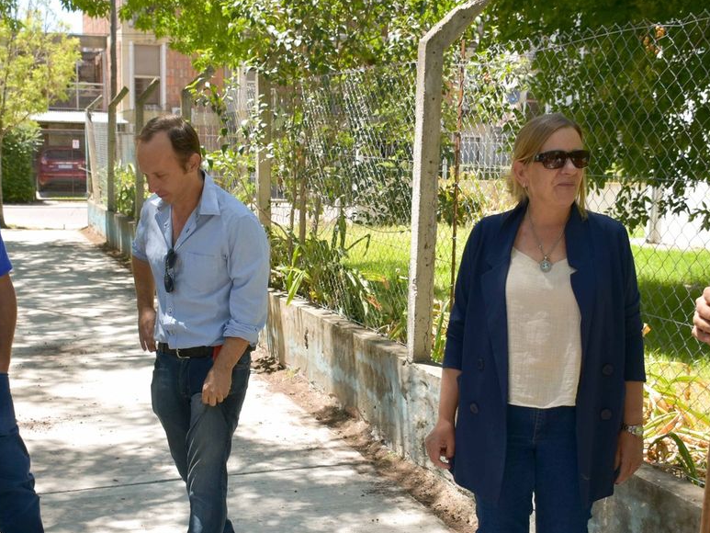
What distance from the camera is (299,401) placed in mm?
7391

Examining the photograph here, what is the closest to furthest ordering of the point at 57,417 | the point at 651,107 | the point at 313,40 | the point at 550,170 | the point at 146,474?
the point at 550,170, the point at 651,107, the point at 146,474, the point at 57,417, the point at 313,40

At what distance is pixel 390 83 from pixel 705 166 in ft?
7.46

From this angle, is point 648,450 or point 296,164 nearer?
point 648,450

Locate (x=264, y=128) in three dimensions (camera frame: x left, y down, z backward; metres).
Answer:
(0.77, -1.17, -9.24)

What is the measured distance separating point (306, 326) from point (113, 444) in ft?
6.15

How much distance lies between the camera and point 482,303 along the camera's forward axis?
3245 mm

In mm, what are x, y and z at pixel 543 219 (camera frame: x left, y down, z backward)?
(-566, -141, -3207)

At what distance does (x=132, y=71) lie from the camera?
38.7m

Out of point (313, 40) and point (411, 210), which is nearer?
point (411, 210)

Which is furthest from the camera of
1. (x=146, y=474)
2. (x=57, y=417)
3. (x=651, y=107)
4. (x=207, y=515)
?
(x=57, y=417)

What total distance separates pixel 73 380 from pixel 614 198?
4.45 metres

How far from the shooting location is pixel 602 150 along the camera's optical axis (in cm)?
530

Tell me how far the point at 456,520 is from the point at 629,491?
53.8 inches

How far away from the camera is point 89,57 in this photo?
192 feet

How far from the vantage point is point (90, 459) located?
20.0 feet

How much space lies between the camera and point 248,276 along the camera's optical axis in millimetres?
3954

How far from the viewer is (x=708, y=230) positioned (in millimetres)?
5892

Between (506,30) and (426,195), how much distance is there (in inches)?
159

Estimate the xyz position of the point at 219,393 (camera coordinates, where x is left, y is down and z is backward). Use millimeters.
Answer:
(486, 459, -3832)

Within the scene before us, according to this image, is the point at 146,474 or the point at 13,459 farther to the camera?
the point at 146,474

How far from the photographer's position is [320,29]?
28.0 ft

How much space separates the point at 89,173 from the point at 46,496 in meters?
18.9
